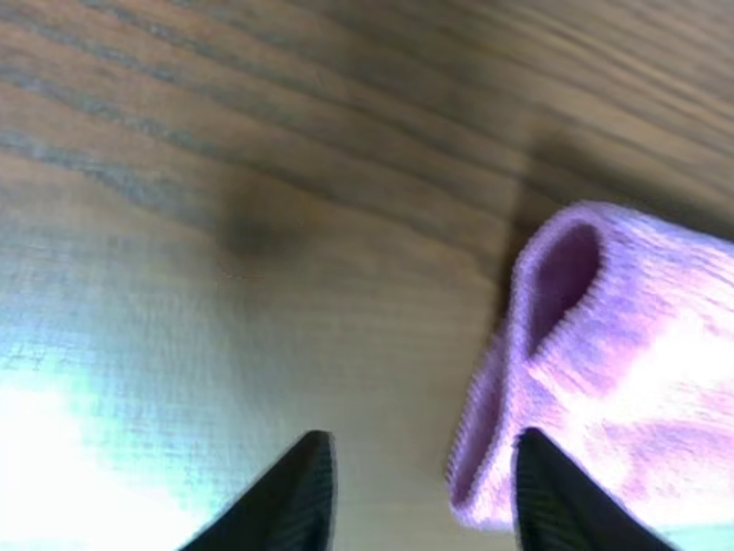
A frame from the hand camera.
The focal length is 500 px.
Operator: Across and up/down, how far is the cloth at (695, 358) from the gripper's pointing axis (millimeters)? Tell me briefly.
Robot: It's 103 millimetres right and 34 millimetres down.
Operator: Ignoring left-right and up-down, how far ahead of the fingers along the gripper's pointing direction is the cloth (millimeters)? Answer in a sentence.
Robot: The along-axis distance from the fingertips to the cloth works out to 79 millimetres.
